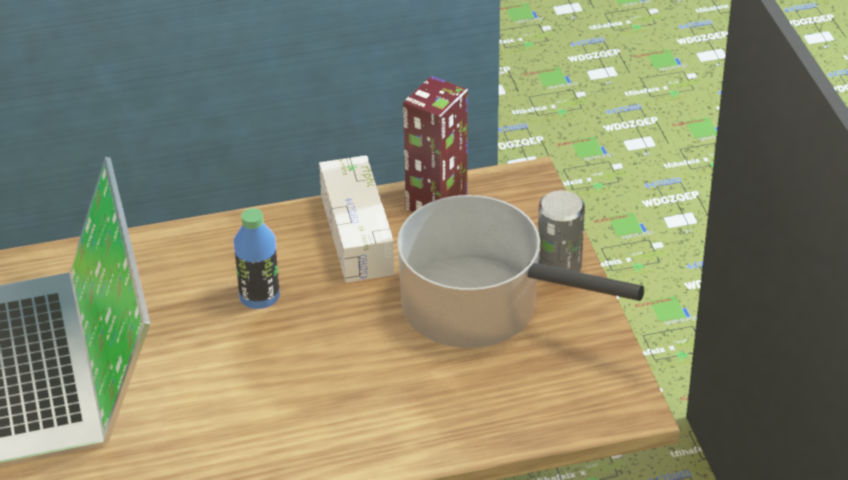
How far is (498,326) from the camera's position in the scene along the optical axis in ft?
9.07

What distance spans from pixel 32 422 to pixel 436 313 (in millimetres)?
570

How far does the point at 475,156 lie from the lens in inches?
137.79

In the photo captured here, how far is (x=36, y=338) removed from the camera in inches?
109.82

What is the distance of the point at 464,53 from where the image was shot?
3.34 metres

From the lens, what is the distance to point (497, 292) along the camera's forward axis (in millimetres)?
2718

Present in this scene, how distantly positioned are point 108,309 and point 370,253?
0.40 meters

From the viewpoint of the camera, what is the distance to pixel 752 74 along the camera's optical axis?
2964mm

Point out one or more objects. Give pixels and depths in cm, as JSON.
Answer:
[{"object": "pot", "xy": [478, 259], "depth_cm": 291.5}, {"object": "bottle", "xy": [256, 262], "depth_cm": 278.7}]

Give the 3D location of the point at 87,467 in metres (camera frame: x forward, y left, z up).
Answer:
(2.624, 0.446, -0.302)

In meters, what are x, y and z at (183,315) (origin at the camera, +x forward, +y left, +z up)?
(2.839, 0.345, -0.108)

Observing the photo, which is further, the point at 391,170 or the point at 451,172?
the point at 391,170

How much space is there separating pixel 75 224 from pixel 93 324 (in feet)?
2.18

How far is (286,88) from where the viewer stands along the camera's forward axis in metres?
3.30

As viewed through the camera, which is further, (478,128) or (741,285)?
(478,128)

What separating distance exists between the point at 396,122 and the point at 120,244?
33.58 inches

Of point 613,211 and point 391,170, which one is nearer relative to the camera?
point 391,170

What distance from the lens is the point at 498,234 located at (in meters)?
2.88
